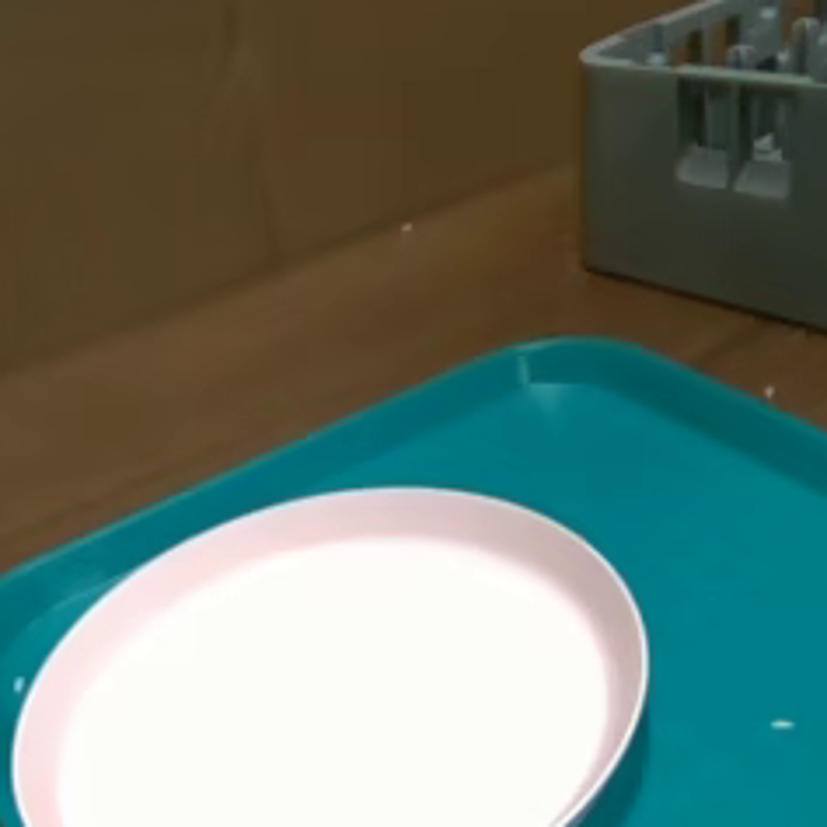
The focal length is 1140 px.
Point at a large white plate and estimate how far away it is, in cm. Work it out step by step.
Location: (336, 703)
Edge pixels: (25, 826), (637, 621)
Size in pixels = sqrt((637 - 25)^2 + (826 - 621)^2) = 645 px
Real size ≈ 18.3 cm
Depth = focal length * real size / size in pixels = 1140 * 18.3 / 645 = 32.3 cm
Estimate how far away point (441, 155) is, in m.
0.684
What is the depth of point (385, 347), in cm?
55.6
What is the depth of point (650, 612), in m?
0.366
